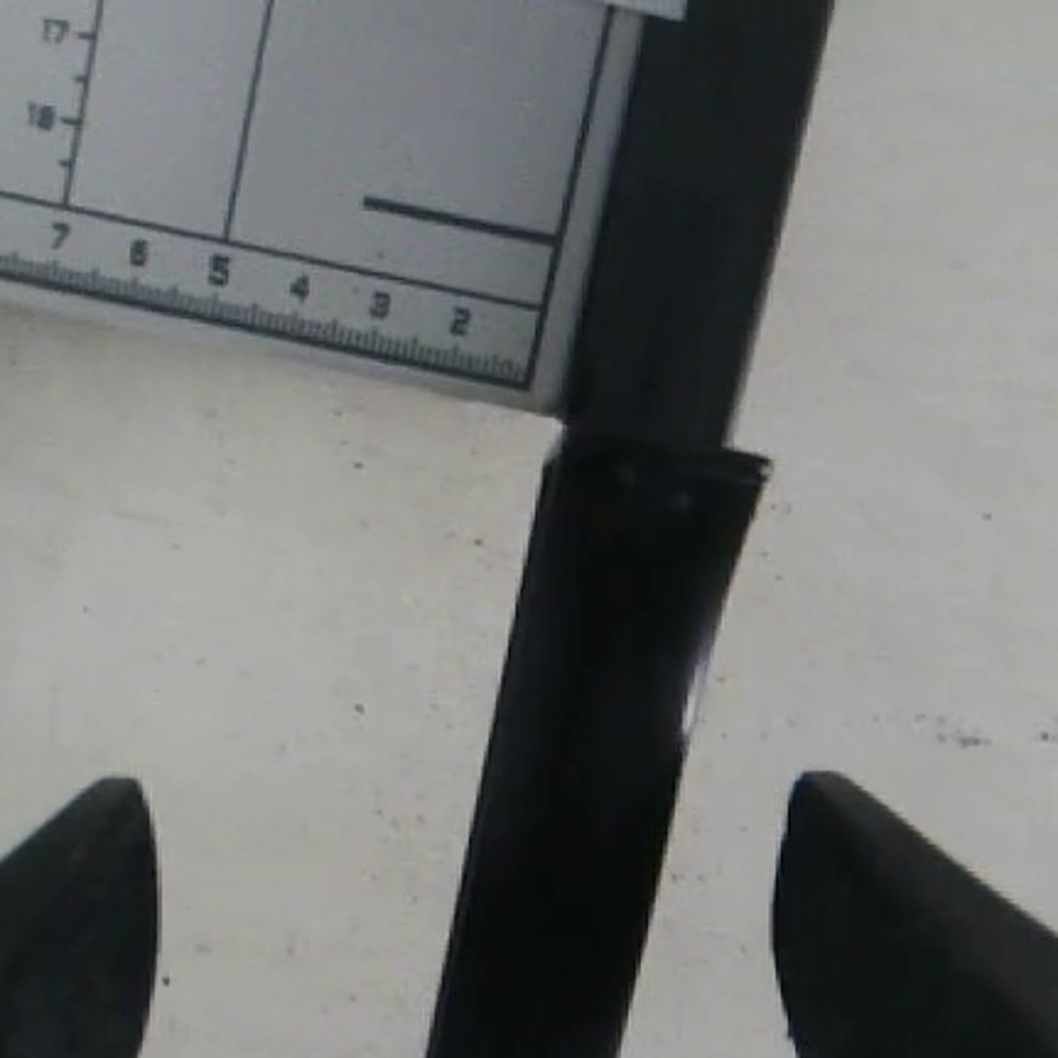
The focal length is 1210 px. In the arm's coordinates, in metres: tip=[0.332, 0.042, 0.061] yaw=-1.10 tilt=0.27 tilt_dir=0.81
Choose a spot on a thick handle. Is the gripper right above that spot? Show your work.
Thick handle: pixel (587, 838)
Spot straight below the gripper: (466, 856)
Offset right in the image ≈ 0.012 m
Offset up in the image ≈ 0.004 m
Image right, in the arm's axes = (cos(yaw), sin(yaw)) = (cos(-1.10), sin(-1.10)) = (0.454, -0.891)
Image up, in the arm's axes = (-sin(yaw), cos(yaw)) = (0.891, 0.454)
Move = offset right × image right + offset up × image up = 0.012 × (0.454, -0.891) + 0.004 × (0.891, 0.454) = (0.009, -0.009) m
New position = tip + move = (0.332, 0.042) + (0.009, -0.009) = (0.341, 0.033) m
Distance to move = √(0.009² + (-0.009)²) = 0.013 m
Lined up (within 0.02 m)? 0.013 < 0.02, so yes
